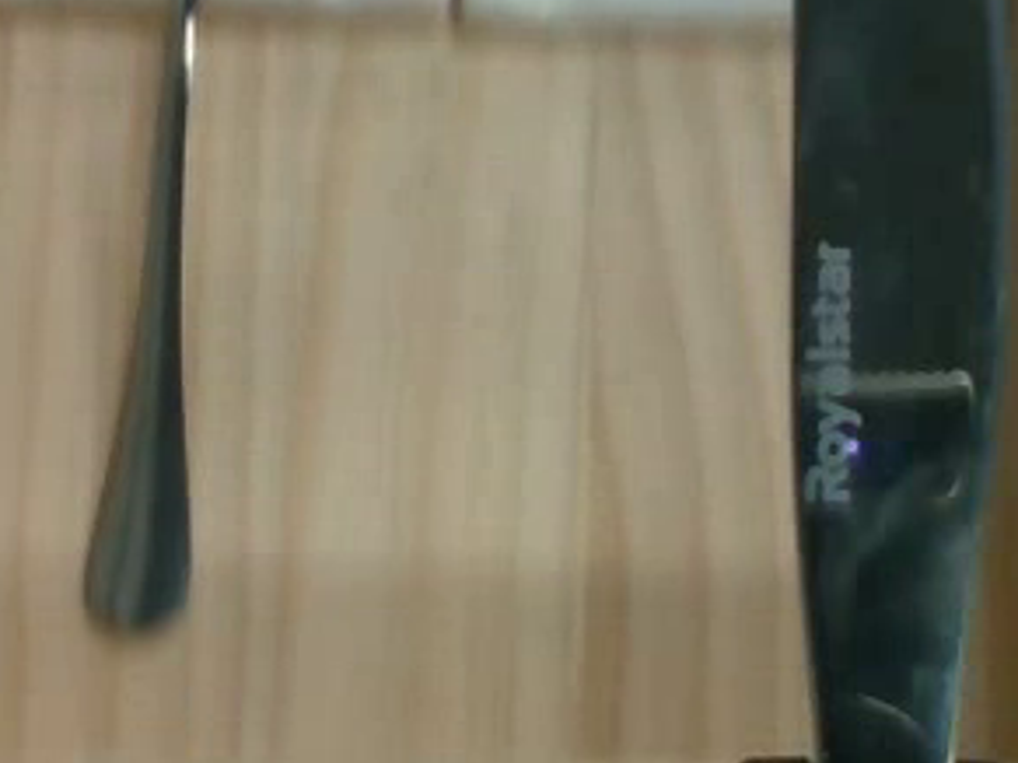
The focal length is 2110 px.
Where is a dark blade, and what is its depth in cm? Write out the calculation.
Position in the image: (897, 15)
Edges: (795, 246), (1002, 246)
Apparent size = 1002 - 795 = 207 px
Actual size ~ 1.6 cm
Distance from the camera = focal length * actual size / apparent size = 2110 * 1.6 / 207 = 16.3 cm
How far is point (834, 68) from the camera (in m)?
0.169
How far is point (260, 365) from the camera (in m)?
0.439
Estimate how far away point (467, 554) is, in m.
0.432
